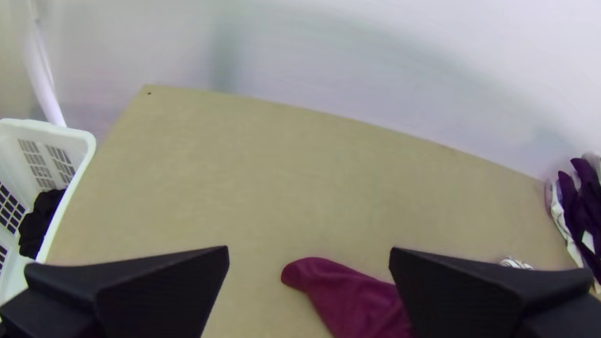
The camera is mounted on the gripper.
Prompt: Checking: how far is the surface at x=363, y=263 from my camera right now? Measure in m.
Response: around 0.309 metres

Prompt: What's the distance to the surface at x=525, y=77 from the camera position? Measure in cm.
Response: around 43.1 centimetres

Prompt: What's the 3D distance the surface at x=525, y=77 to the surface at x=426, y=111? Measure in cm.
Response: around 26.6 centimetres

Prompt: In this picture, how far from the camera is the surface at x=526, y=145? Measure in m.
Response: around 0.558 metres

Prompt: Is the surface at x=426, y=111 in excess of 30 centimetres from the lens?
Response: yes

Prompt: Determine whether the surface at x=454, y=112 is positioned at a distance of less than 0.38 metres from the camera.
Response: no

